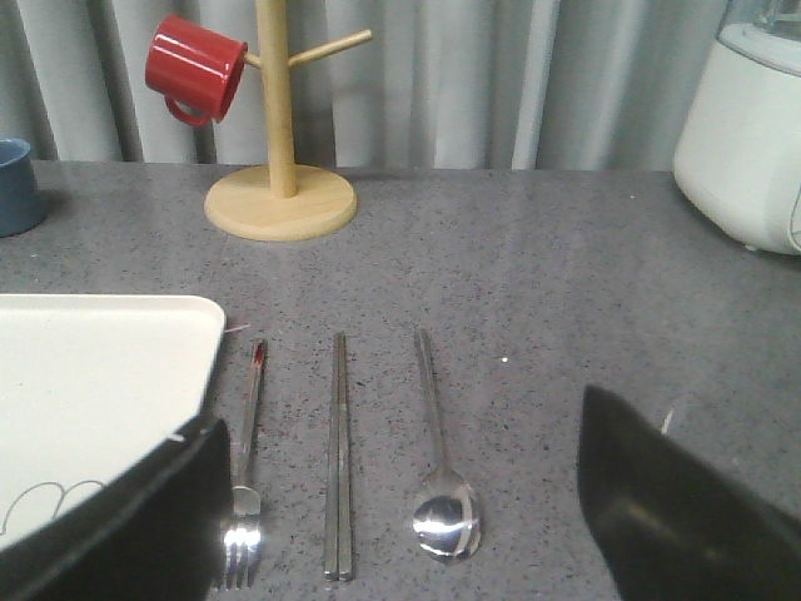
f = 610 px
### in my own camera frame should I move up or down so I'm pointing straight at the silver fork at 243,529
Should be down.

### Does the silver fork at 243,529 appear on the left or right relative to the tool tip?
Looks like left.

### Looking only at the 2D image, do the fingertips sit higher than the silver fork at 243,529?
Yes.

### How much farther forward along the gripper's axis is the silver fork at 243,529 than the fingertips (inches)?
I'd say 6.2 inches.

